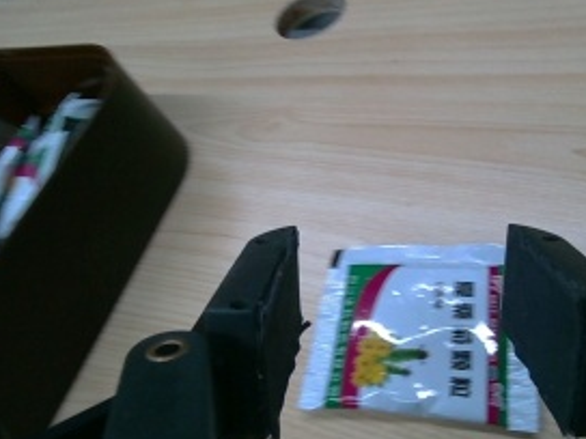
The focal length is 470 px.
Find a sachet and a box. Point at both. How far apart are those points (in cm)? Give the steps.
Sachet: at (414, 334), depth ≈ 17.4 cm
Box: at (26, 282), depth ≈ 18.7 cm
Difference across the image ≈ 15.5 cm
Depth difference = 18.7 − 17.4 = 1.3 cm
Distance = √(difference across the image² + depth difference²) = √(15.5² + 1.3²) = 15.6 cm
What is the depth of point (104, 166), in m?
0.212
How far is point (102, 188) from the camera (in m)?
0.213
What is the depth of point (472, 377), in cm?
16.1
